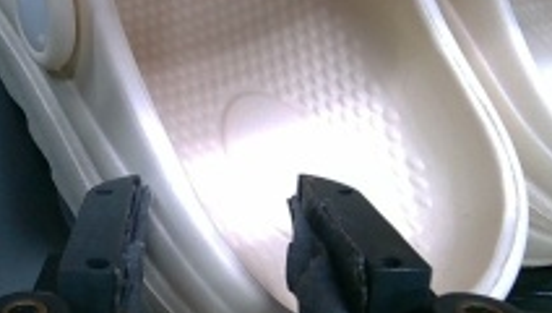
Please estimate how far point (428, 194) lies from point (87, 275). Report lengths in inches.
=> Around 2.9 in, point to point.
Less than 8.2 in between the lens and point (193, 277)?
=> yes
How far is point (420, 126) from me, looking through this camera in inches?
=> Point (420, 126) sits about 4.9 in away.
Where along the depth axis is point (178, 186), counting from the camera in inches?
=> 3.4 in, roughly.
